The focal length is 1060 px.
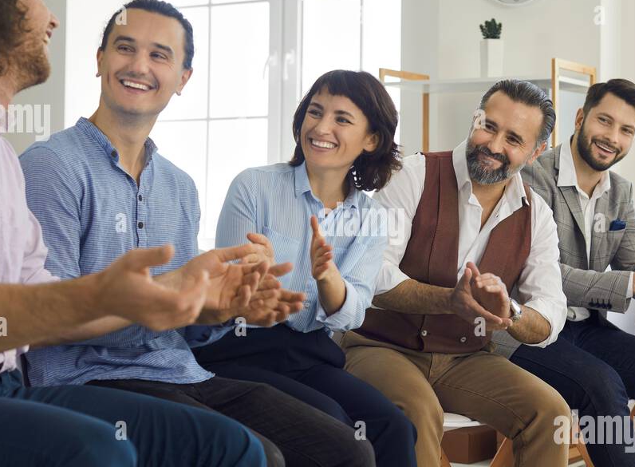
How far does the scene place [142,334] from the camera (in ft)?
6.81

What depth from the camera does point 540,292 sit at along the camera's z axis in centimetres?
289

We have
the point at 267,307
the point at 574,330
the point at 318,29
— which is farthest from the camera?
the point at 318,29

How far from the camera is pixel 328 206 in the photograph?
2674 millimetres

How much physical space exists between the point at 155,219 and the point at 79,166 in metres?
0.20

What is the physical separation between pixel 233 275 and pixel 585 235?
1.80 m

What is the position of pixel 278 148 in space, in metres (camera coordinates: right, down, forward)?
(-0.20, -0.45, 5.59)

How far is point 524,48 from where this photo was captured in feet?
14.8

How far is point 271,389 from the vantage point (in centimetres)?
221

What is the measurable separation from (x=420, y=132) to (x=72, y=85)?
1834 mm

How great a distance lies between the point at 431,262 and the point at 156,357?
3.22ft

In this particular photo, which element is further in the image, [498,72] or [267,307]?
[498,72]

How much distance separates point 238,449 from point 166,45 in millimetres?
1015

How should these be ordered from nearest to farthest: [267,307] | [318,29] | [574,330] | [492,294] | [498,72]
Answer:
[267,307] < [492,294] < [574,330] < [498,72] < [318,29]

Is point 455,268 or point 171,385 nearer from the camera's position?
point 171,385

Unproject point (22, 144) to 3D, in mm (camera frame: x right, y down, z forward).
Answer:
(-1566, -474, 5698)

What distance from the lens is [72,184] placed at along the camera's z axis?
2.11 metres

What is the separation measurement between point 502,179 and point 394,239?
36 centimetres

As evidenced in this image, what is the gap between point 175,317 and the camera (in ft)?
4.65

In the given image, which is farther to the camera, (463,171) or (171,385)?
(463,171)

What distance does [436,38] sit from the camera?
4.81 meters

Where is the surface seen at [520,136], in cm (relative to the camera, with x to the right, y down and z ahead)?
(57, -27, 294)

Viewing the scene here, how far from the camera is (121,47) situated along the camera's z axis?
7.70ft
